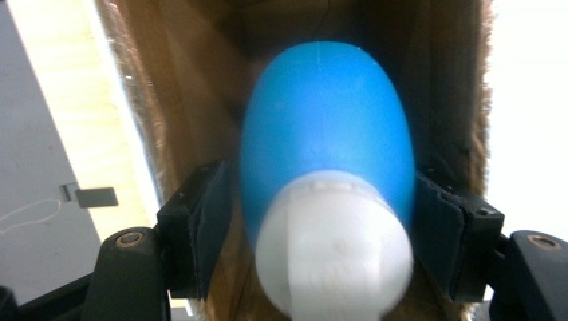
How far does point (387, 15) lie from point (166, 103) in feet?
0.40

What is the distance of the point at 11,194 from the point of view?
1078 millimetres

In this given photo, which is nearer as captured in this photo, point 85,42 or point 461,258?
point 461,258

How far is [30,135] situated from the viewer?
1.00m

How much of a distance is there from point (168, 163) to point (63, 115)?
0.28 metres

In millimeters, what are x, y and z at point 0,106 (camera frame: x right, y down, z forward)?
(-961, -185, 980)

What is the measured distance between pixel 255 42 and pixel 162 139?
0.16 metres

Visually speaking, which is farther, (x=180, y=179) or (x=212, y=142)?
(x=212, y=142)

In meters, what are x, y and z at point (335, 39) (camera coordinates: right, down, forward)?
(0.039, -0.092, 0.220)

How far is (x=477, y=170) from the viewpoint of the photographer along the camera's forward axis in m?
0.08

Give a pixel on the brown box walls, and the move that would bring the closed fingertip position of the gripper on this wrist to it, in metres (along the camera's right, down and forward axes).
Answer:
(174, 100), offset (-0.049, -0.029, -0.010)

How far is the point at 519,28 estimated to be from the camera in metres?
0.21

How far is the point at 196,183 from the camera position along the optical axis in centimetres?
8.1

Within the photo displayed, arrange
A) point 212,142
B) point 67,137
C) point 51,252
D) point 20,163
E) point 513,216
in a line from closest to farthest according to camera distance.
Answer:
1. point 212,142
2. point 513,216
3. point 67,137
4. point 20,163
5. point 51,252

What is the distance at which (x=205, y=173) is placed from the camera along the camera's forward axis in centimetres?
8.7

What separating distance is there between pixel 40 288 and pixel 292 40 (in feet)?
5.12

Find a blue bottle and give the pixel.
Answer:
(328, 121)

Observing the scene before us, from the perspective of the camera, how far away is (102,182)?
30.4 centimetres

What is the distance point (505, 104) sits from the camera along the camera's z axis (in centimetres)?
22.8
